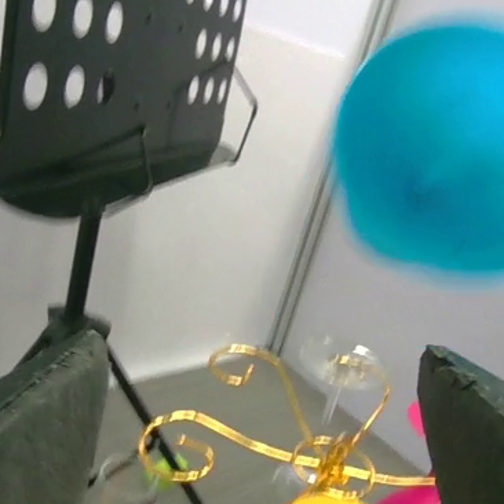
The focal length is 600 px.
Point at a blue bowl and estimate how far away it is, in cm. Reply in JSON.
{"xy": [470, 127], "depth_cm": 17.7}
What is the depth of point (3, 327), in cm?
80.2
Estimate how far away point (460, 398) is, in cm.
11.4
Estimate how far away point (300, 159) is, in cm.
105.8
